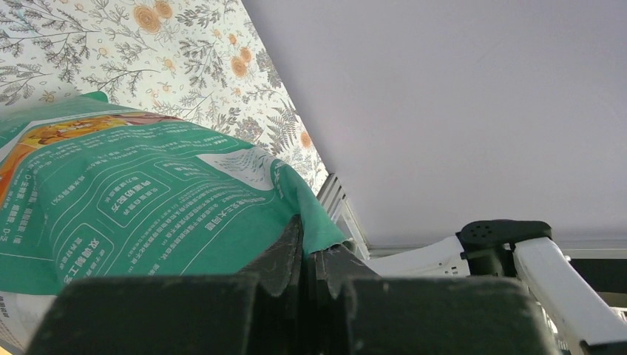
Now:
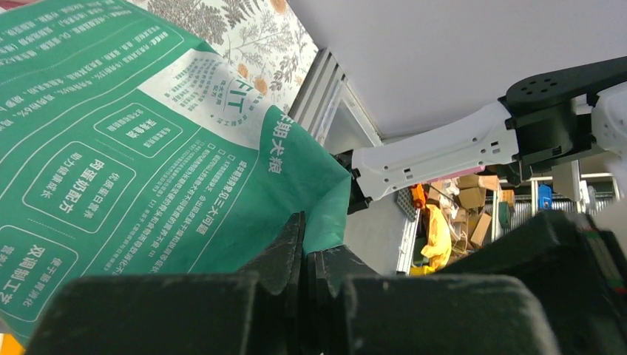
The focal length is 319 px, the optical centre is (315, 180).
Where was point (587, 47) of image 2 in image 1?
[522, 206]
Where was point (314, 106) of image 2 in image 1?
hidden
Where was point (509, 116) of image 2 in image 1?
[462, 250]
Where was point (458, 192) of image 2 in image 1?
hidden
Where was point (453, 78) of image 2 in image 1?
[429, 210]
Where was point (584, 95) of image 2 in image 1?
[508, 243]
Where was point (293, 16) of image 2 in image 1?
[314, 150]
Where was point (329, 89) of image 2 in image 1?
[333, 205]
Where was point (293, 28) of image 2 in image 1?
[313, 158]
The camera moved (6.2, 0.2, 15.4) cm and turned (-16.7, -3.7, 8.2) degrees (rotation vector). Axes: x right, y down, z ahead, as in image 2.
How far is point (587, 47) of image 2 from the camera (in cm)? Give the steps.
In image 1: (522, 206)
Lens distortion: small
Without the rotation = (522, 206) rotated by (16.7, 3.7, -8.2) degrees = (555, 77)
Shift in x = 555 − 587 = -32 px
Pixels from centre = 555 − 315 = 240 px
Depth = (focal length × move right − pixels from centre × move ahead) ÷ shift = (319 × 6.2 − 240 × 15.4) ÷ (-32) = (1977.8 − 3696) ÷ (-32) = -1718.2 ÷ (-32) = 53.7 cm
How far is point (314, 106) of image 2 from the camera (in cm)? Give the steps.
In image 1: hidden, so can't triangulate
Depth ≈ 62.5 cm
